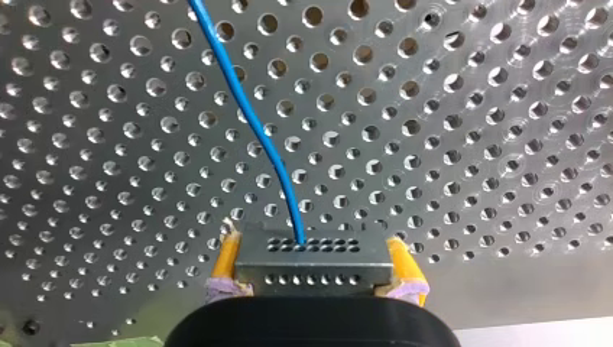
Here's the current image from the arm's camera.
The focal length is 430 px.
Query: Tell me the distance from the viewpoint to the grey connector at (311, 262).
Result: Approximately 12.3 cm
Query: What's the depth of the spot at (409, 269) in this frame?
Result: Approximately 12.8 cm
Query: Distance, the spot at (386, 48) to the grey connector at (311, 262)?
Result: Approximately 11.8 cm
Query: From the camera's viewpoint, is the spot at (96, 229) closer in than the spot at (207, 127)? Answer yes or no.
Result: No
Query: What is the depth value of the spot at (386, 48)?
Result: Approximately 19.7 cm
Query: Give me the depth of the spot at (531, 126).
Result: Approximately 21.5 cm
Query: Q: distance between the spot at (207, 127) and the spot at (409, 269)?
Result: Approximately 13.6 cm
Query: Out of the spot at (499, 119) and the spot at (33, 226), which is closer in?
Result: The spot at (499, 119)
